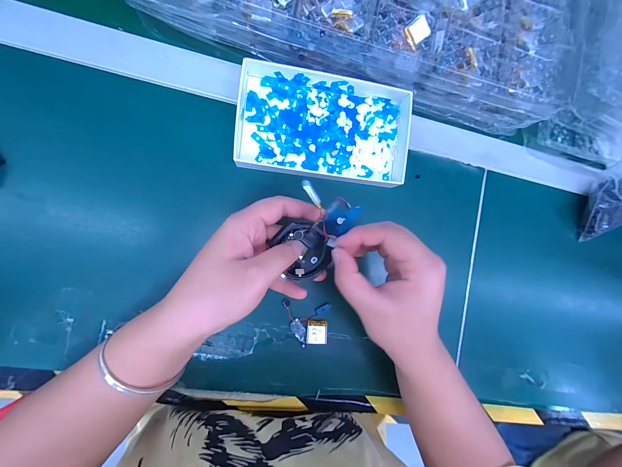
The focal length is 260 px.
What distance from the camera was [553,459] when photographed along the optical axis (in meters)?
0.49

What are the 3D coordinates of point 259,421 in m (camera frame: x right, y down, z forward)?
(-0.048, 0.175, 0.247)

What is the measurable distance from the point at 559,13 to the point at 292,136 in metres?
0.32

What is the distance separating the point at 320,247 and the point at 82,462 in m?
0.24

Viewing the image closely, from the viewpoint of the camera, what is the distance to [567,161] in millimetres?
336

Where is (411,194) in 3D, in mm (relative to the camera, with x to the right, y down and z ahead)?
(119, -46, 312)

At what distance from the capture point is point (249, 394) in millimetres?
274

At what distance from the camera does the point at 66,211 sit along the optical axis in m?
0.25

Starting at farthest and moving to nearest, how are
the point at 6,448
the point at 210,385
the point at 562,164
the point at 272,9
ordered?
the point at 562,164 → the point at 210,385 → the point at 272,9 → the point at 6,448

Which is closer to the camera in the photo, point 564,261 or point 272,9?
point 272,9

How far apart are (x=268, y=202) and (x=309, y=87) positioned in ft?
0.50

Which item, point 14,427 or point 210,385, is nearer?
point 14,427

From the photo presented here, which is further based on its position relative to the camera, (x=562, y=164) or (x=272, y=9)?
(x=562, y=164)

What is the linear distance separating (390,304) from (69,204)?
0.30 m

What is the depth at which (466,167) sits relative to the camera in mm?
318

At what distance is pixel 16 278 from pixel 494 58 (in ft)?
1.67

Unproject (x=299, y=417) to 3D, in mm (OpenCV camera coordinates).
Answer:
(-11, 179, 257)

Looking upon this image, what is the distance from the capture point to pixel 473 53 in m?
0.27

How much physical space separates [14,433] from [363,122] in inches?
15.16

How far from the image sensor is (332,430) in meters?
0.24

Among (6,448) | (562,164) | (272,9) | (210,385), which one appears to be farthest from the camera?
(562,164)

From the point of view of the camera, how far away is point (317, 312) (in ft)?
0.94

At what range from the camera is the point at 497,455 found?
23.5 centimetres
